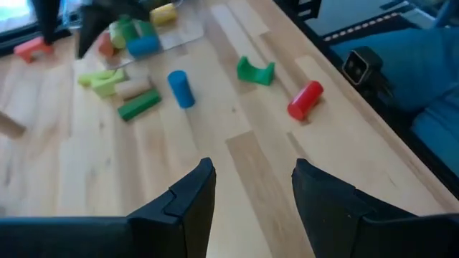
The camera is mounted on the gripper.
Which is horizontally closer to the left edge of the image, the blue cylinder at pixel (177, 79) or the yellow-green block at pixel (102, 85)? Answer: the yellow-green block
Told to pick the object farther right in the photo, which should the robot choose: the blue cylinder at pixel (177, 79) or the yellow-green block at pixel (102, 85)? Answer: the blue cylinder
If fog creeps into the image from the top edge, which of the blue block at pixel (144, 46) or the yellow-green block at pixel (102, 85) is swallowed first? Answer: the blue block
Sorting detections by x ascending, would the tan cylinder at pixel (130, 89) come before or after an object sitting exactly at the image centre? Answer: before
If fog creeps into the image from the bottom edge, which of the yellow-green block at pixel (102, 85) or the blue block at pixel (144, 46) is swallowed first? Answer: the yellow-green block
